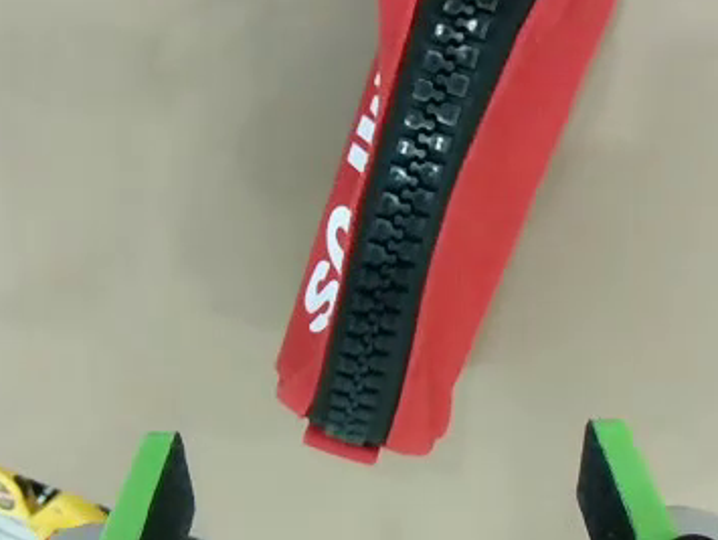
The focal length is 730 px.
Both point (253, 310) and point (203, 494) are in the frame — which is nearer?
point (253, 310)

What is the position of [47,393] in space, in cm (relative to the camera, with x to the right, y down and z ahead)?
(-18.1, 7.3, 40.0)

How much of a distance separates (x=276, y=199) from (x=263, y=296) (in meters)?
0.049

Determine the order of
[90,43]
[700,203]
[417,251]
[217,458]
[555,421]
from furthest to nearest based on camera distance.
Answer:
[217,458], [555,421], [90,43], [700,203], [417,251]

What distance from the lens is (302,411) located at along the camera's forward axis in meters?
0.260

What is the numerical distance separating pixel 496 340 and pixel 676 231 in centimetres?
9.3

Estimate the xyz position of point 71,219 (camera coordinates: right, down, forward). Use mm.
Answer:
(-142, -24, 345)

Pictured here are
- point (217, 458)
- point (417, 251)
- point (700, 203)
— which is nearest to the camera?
point (417, 251)

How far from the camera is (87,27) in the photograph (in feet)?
0.990

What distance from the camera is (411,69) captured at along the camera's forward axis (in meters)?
0.185

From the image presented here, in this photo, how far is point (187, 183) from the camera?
0.323 meters

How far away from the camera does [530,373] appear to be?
328 millimetres

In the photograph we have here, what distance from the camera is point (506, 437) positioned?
34.6 centimetres

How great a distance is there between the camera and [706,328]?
0.990 feet

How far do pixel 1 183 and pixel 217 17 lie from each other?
0.150 metres

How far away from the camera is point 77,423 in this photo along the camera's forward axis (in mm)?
404

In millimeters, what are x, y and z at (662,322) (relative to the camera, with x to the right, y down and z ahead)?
(133, 24, 305)

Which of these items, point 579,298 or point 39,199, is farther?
point 39,199

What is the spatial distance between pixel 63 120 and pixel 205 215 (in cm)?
8.3

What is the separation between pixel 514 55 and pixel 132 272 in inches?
9.22

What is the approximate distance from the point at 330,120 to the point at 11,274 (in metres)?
0.201

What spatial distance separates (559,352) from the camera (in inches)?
12.64

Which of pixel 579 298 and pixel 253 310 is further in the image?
pixel 253 310
